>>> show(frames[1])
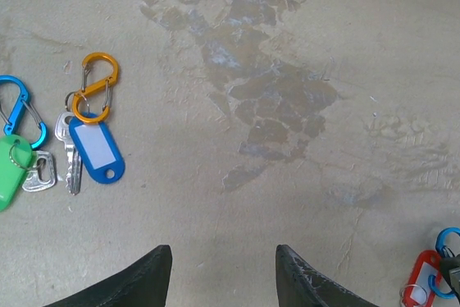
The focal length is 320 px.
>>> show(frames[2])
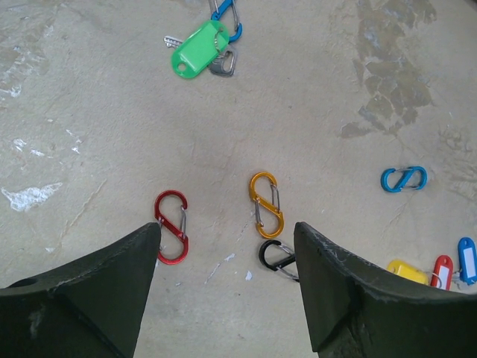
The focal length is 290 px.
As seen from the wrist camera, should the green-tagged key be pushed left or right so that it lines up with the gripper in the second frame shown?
Right
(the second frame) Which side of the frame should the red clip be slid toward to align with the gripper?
Right
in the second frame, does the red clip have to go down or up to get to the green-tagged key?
Up
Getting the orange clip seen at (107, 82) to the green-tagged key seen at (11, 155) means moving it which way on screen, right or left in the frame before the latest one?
Left
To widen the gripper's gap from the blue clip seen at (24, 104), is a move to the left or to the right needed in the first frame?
Right
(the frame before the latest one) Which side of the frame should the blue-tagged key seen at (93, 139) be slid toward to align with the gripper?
Right
